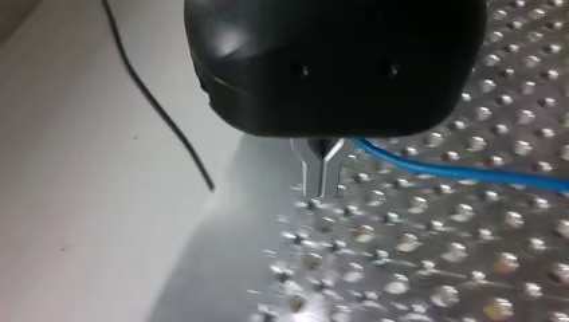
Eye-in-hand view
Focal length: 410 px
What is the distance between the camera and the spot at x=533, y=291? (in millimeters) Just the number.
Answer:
162
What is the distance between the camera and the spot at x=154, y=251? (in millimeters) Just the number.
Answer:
228
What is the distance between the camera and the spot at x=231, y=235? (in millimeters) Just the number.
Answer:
218
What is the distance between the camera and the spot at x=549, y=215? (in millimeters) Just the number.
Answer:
177
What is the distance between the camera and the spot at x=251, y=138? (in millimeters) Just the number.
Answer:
254
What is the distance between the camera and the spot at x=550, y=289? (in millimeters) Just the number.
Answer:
161
